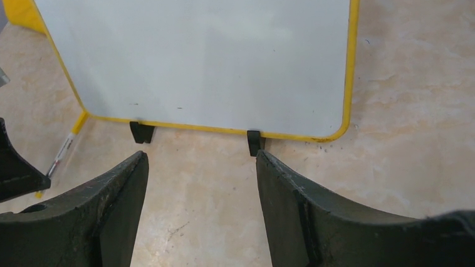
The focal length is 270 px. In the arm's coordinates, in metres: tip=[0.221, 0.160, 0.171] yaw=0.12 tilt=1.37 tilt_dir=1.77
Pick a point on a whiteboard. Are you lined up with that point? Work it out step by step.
Whiteboard: at (198, 46)
Where the gripper would land, going straight down: (260, 205)
Offset right in the picture ≈ -0.025 m
Offset up in the picture ≈ 0.132 m
Picture right, in the arm's axes = (cos(yaw), sin(yaw)) = (cos(0.12), sin(0.12)) = (0.993, 0.120)
Picture up, in the arm's axes = (-sin(yaw), cos(yaw)) = (-0.120, 0.993)
Move = offset right × picture right + offset up × picture up = -0.025 × (0.993, 0.120) + 0.132 × (-0.120, 0.993) = (-0.041, 0.128) m
New position = tip + move = (0.221, 0.160) + (-0.041, 0.128) = (0.180, 0.288) m
Length of the move = √((-0.041)² + 0.128²) = 0.134 m
Lined up (within 0.02 m)? 0.134 ≥ 0.02, so no
